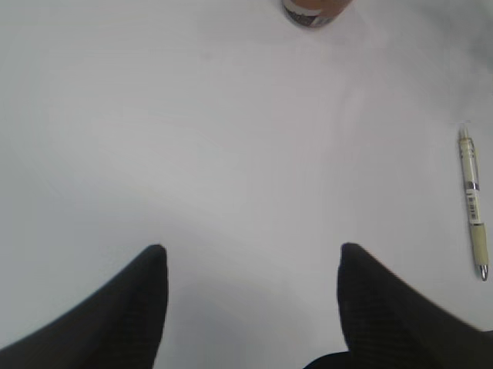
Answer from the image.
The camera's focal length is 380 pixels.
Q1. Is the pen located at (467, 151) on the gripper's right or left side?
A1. right

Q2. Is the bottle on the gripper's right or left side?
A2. right

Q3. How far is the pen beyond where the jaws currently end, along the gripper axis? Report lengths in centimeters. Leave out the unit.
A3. 24.1

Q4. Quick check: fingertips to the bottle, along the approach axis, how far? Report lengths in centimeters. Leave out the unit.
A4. 23.6

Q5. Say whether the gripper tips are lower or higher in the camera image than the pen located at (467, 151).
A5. lower

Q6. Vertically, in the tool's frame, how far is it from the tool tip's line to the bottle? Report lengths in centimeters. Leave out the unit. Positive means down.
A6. -8.2

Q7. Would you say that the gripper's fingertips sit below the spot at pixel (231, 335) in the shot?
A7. no

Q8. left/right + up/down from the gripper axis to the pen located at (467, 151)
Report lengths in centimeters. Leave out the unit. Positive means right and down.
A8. [20.3, 3.8]

